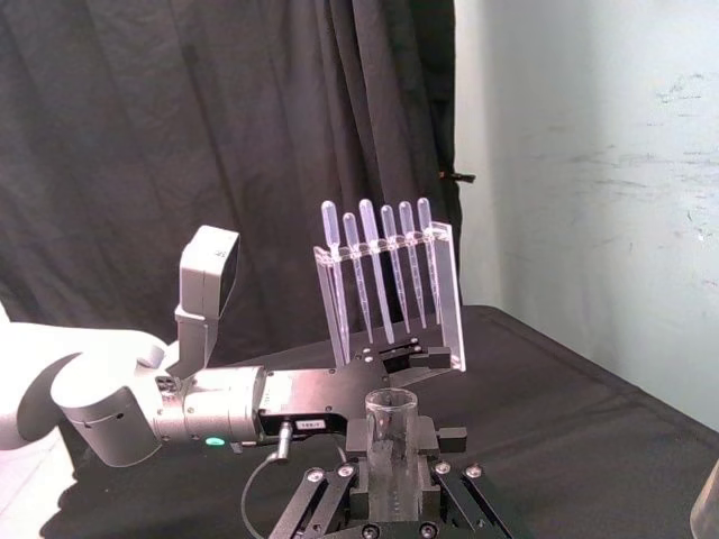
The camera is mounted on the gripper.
Q: Which of these two is further from the camera: the surface at (624, 425), the surface at (49, 172)?
A: surface at (49, 172)
Q: Depth of the surface at (149, 185) from the viewer, in m? Number only.
A: 1.121
Q: Tell me by how much the surface at (529, 135) is farther from the camera than the surface at (223, 519). In m, please. Number only.
A: 0.615
Q: How far does the camera sit from the surface at (133, 198), in m? Number only.
A: 1.125
Q: Depth estimate for the surface at (30, 93), please. In m, please. Number only.
A: 1.046
Q: Measure the straight-line distance from the surface at (30, 93) to the surface at (133, 198). In m, please. Number only.
A: 0.322
